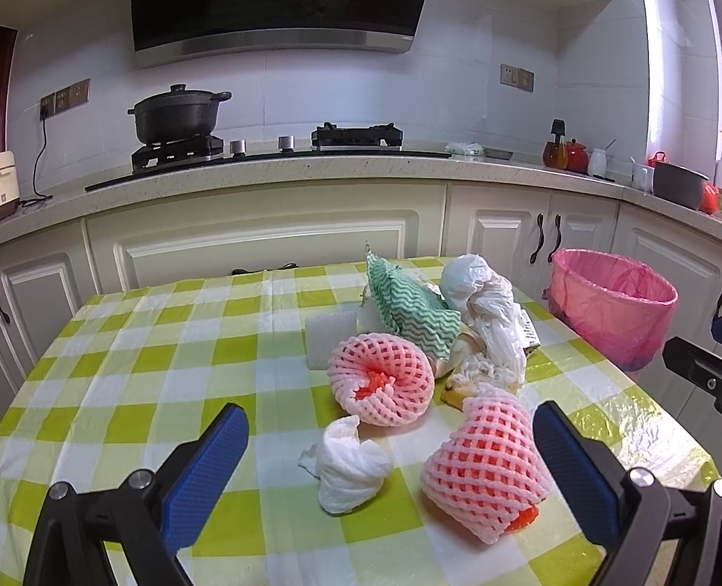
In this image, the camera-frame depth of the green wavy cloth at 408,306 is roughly 0.32 m.
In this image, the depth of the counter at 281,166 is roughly 0.55 m.
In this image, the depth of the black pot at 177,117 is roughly 0.65 m.
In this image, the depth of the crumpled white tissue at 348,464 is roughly 0.20 m.
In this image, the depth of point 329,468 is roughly 0.20 m.
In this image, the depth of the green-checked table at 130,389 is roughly 0.32 m.
